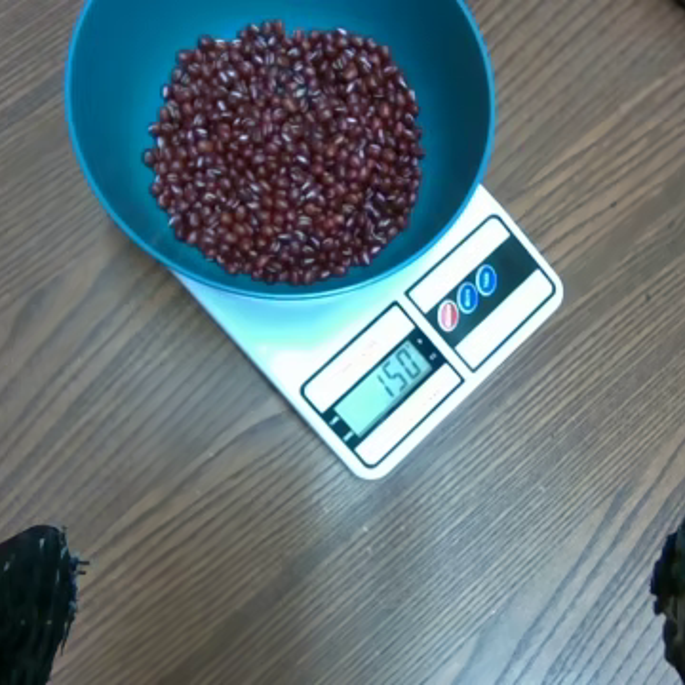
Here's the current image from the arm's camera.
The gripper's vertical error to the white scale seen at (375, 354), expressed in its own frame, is 7.0 cm down.
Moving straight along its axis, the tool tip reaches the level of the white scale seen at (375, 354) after 20.8 cm.
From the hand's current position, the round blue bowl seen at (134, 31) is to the left.
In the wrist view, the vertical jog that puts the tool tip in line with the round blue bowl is 7.7 cm up.
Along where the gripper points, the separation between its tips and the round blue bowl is 22.2 cm.
